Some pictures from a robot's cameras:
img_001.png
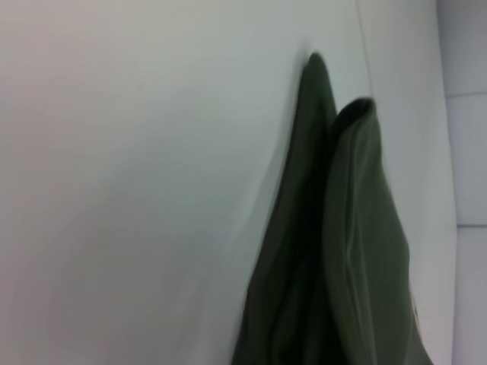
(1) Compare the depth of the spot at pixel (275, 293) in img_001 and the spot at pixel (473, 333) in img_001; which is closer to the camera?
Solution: The spot at pixel (275, 293) in img_001.
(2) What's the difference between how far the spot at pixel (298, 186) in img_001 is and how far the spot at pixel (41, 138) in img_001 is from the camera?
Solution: 4.7 inches.
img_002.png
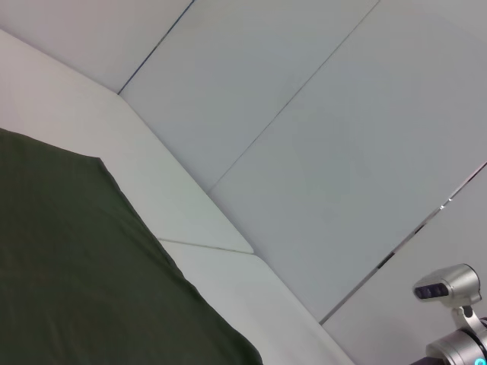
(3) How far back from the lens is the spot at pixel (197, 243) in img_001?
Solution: 6.1 inches.
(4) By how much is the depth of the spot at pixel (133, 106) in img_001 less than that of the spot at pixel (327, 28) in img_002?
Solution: 34.6 inches.
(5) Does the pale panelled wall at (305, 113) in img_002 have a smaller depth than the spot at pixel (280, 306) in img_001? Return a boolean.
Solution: False
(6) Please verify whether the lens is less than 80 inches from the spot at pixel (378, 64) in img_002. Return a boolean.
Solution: True
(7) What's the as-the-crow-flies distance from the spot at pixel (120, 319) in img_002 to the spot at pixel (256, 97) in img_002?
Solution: 28.2 inches.
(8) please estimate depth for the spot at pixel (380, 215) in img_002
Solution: 35.4 inches.
